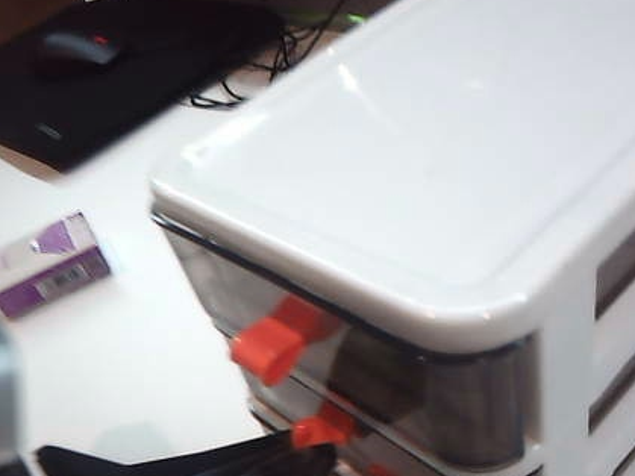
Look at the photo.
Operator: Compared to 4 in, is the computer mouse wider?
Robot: No.
